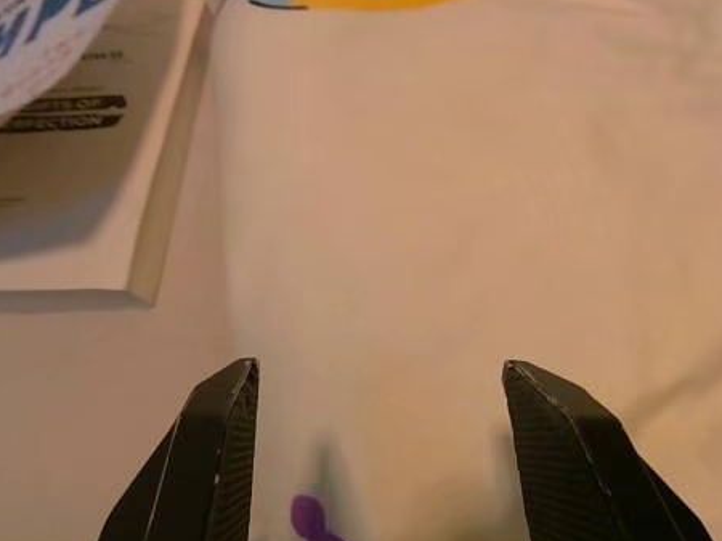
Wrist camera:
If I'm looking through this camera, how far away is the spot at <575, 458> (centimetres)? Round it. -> 8
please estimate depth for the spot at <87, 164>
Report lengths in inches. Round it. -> 11
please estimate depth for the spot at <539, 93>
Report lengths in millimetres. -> 222
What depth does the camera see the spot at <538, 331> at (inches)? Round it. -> 7
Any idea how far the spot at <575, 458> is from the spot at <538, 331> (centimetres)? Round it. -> 9
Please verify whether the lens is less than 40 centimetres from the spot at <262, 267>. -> Yes.
